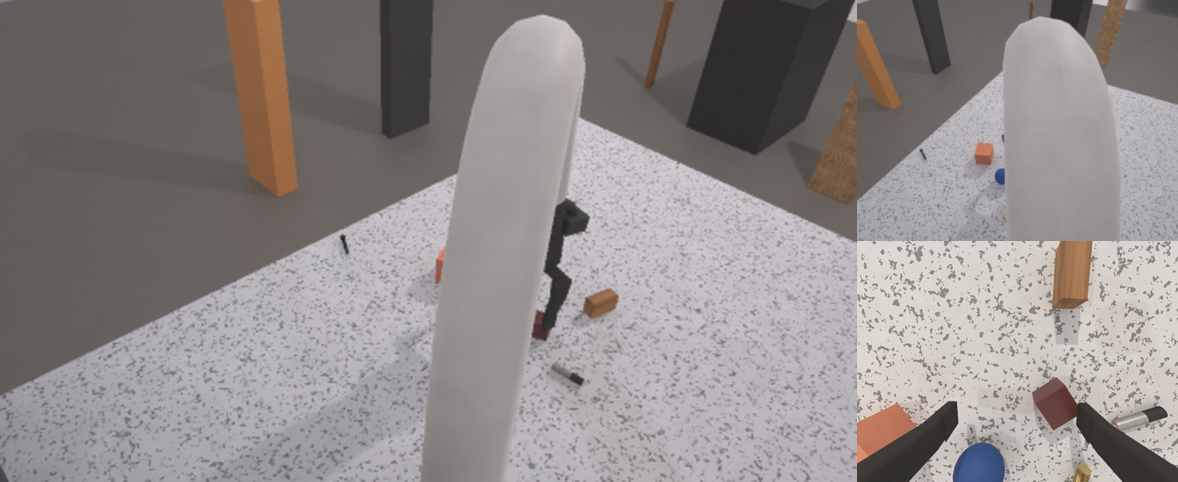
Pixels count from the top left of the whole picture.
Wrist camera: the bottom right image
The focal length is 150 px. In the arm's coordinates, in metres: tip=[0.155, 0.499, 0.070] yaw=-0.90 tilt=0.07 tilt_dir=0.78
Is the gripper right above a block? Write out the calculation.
Block: pixel (1071, 274)
Spot straight below the gripper: (1017, 399)
Error right in the image ≈ 0.036 m
Error up in the image ≈ 0.099 m
Image right, in the arm's axes = (cos(yaw), sin(yaw)) = (cos(-0.90), sin(-0.90)) = (0.622, -0.783)
Image up, in the arm's axes = (-sin(yaw), cos(yaw)) = (0.783, 0.622)
Move = error right * image right + error up * image up = 0.036 * (0.622, -0.783) + 0.099 * (0.783, 0.622) = (0.100, 0.033) m
New position = tip + move = (0.155, 0.499) + (0.100, 0.033) = (0.255, 0.532) m
Distance to move = sqrt(0.100^2 + 0.033^2) = 0.105 m
Lined up (within 0.02 m)? 0.105 >= 0.02, so no
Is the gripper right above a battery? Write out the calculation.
Battery: pixel (1140, 418)
Spot straight below the gripper: (1017, 399)
Error right in the image ≈ 0.109 m
Error up in the image ≈ -0.012 m
Image right, in the arm's axes = (cos(yaw), sin(yaw)) = (cos(-0.90), sin(-0.90)) = (0.622, -0.783)
Image up, in the arm's axes = (-sin(yaw), cos(yaw)) = (0.783, 0.622)
Move = error right * image right + error up * image up = 0.109 * (0.622, -0.783) + (-0.012) * (0.783, 0.622) = (0.058, -0.093) m
New position = tip + move = (0.155, 0.499) + (0.058, -0.093) = (0.213, 0.406) m
Distance to move = sqrt(0.058^2 + (-0.093)^2) = 0.110 m
Lined up (within 0.02 m)? 0.110 >= 0.02, so no
